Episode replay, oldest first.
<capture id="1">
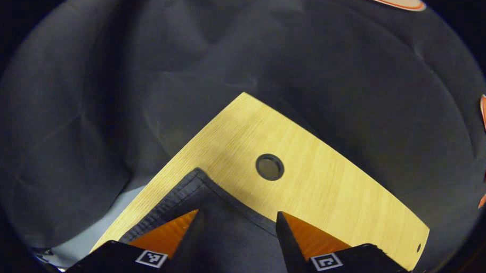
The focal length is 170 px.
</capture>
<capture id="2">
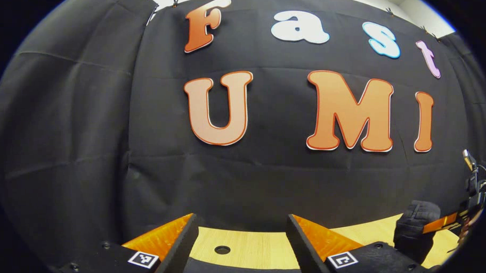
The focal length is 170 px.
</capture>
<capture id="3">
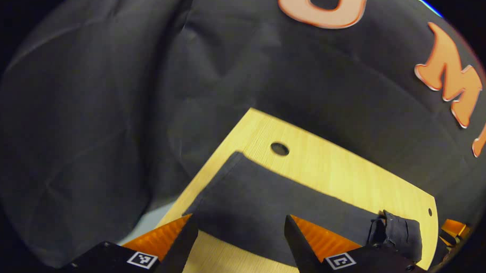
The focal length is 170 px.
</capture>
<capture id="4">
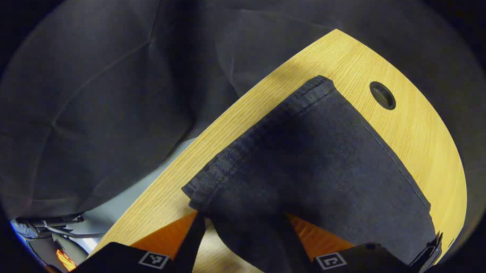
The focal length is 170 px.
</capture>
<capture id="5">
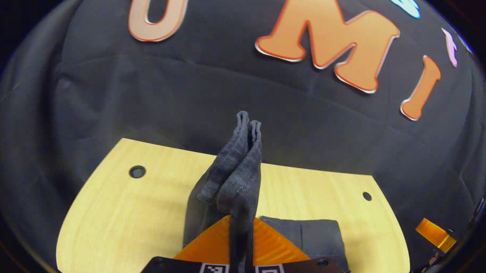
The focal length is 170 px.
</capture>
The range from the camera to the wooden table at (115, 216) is 313 millimetres.
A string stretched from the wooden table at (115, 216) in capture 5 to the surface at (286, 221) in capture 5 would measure 467 millimetres.
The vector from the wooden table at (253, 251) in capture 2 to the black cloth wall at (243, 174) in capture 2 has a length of 317 millimetres.
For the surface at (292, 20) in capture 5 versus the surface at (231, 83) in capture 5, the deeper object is the surface at (231, 83) in capture 5.
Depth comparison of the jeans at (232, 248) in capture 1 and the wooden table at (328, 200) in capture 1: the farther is the wooden table.
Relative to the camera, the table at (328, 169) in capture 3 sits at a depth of 413 millimetres.
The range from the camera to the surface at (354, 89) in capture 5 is 384 millimetres.
